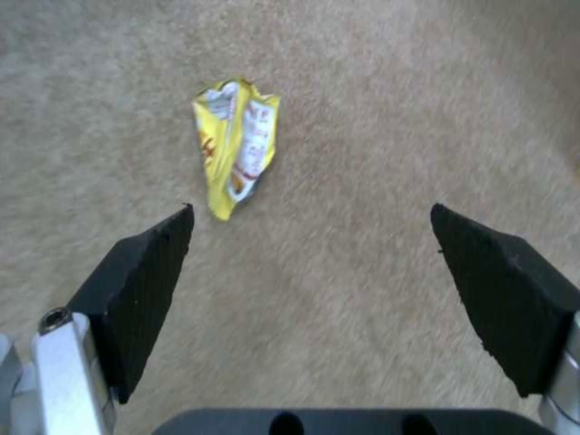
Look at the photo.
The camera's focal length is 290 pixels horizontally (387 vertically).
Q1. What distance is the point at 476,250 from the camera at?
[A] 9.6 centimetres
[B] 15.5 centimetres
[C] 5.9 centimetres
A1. [A] 9.6 centimetres

